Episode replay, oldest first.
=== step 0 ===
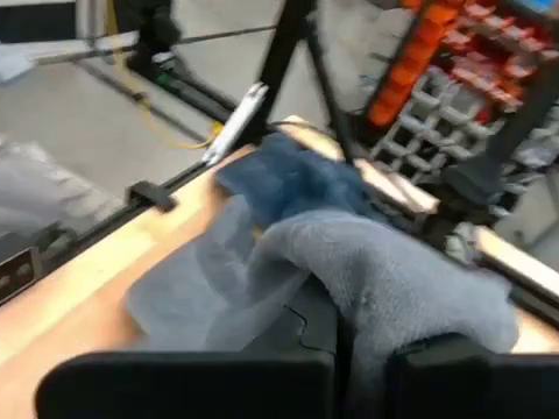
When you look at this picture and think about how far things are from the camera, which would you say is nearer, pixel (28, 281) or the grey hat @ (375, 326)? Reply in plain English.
Of the grey hat @ (375, 326) and pixel (28, 281), the one nearer the lens is the grey hat @ (375, 326).
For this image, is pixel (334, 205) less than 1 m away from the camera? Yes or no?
yes
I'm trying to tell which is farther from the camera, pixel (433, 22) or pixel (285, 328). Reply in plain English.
Ranking pixel (433, 22) and pixel (285, 328) by depth, the farther comes out as pixel (433, 22).
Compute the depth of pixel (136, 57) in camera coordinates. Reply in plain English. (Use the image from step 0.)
The photo places pixel (136, 57) at a depth of 0.683 m.
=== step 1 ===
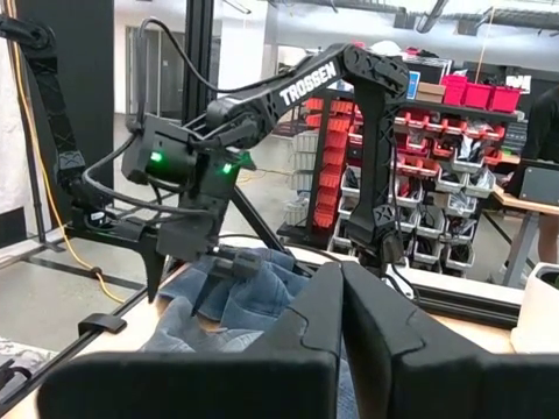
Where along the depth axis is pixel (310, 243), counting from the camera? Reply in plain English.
The depth at pixel (310, 243) is 2.791 m.
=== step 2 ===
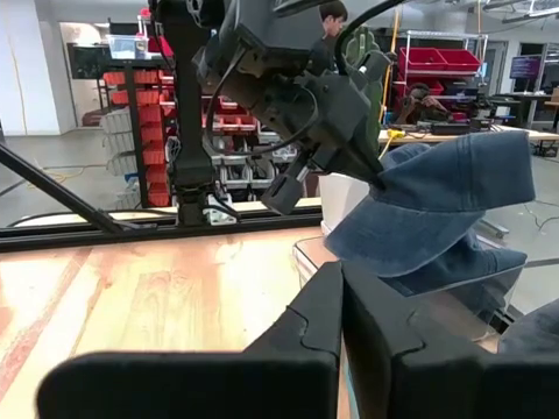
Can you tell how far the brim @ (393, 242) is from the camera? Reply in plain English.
The estimated depth of the brim @ (393, 242) from the camera is 0.373 m.
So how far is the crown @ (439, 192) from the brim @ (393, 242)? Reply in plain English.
The Euclidean distance from the crown @ (439, 192) to the brim @ (393, 242) measures 0.066 m.
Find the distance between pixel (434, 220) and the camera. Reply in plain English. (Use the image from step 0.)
The z-distance from the camera to pixel (434, 220) is 0.608 m.
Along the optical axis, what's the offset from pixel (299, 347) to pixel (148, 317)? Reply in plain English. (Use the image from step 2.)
Behind pixel (299, 347), at a greater camera distance, sits pixel (148, 317), by 0.432 m.
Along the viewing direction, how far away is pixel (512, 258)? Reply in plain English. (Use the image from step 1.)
Pixel (512, 258) lies at roughly 2.264 m from the camera.
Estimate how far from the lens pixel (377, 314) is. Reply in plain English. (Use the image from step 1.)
Pixel (377, 314) appears at a camera distance of 0.071 m.
